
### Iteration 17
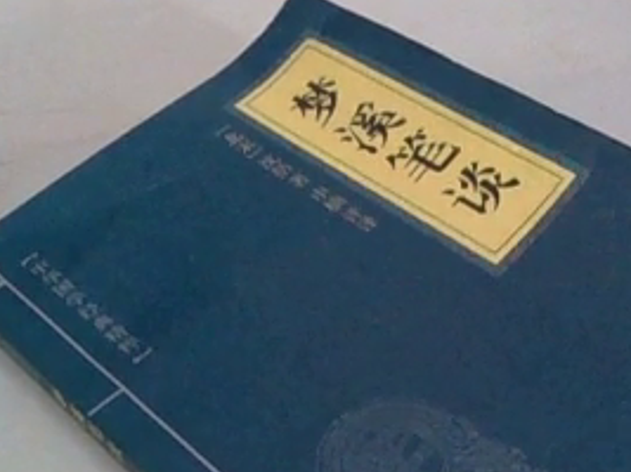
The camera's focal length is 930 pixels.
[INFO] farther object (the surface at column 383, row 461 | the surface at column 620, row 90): the surface at column 620, row 90
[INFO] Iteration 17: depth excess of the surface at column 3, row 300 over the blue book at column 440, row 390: 0.03m

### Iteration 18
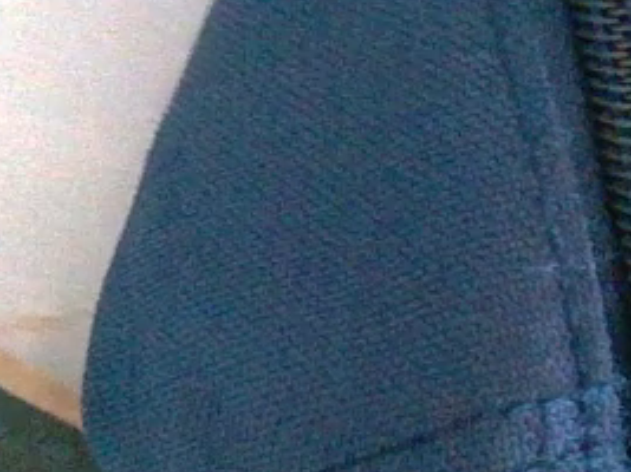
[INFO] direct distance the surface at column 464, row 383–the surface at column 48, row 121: 0.14m

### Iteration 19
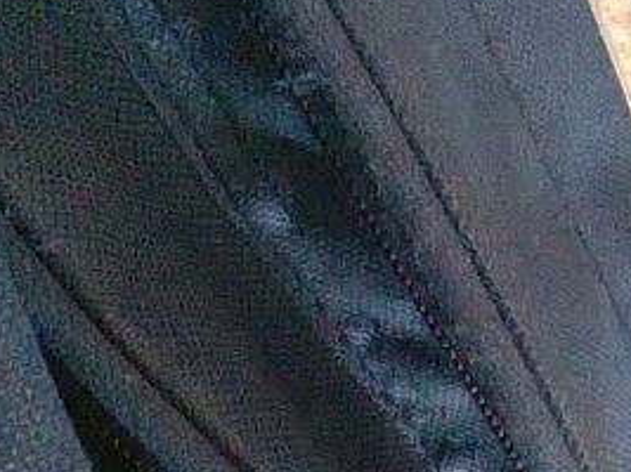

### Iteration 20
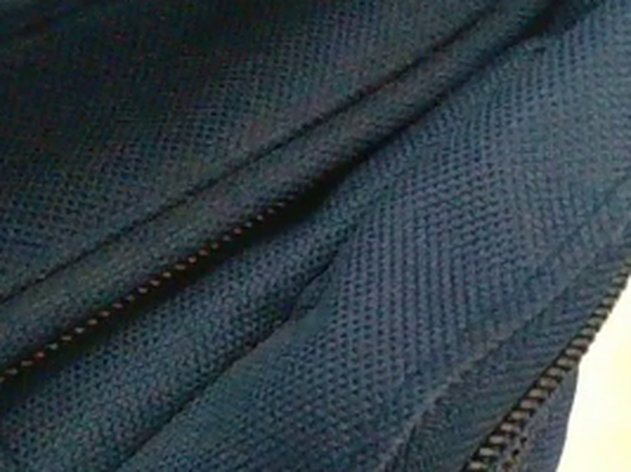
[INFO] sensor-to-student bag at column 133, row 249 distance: 0.10m
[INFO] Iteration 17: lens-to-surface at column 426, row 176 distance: 0.23m
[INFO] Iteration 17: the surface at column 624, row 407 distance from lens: 0.18m

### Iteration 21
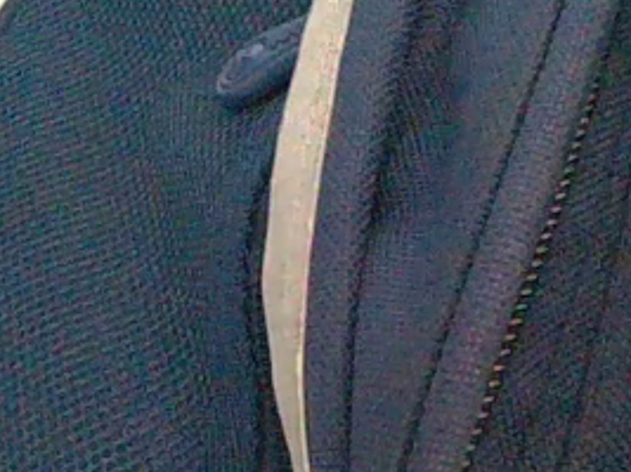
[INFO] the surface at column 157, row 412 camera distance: 0.12m
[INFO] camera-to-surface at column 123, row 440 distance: 0.12m
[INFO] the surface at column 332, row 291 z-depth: 0.09m
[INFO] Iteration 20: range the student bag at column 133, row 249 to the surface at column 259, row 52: 0.03m
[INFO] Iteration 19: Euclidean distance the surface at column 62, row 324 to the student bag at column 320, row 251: 0.03m
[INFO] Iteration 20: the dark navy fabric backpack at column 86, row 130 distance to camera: 0.10m
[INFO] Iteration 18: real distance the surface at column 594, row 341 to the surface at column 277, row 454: 0.03m
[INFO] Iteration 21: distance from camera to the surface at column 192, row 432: 0.11m
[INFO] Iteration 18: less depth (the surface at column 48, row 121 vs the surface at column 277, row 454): the surface at column 277, row 454
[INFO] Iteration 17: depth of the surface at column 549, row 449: 0.18m
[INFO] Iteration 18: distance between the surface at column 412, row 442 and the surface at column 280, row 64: 0.04m
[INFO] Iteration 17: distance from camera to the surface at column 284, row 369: 0.20m
